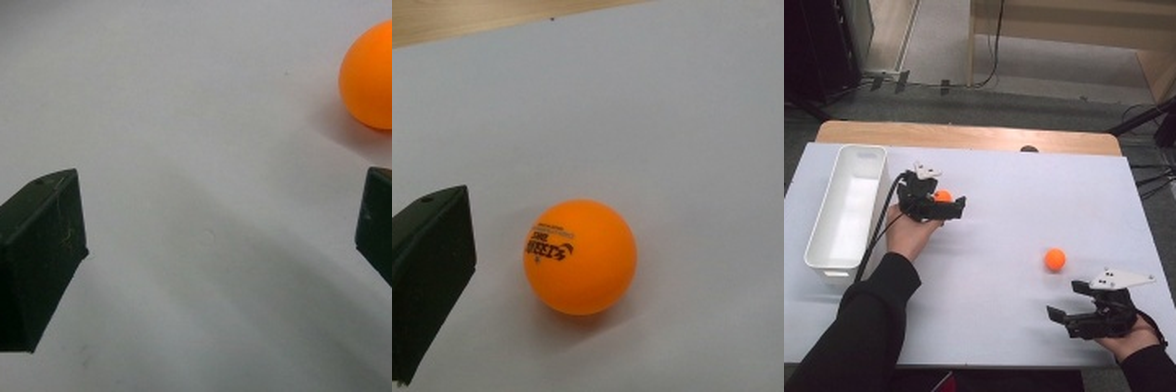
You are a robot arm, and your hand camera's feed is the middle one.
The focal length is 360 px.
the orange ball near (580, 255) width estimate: 38 mm
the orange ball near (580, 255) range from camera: 109 mm
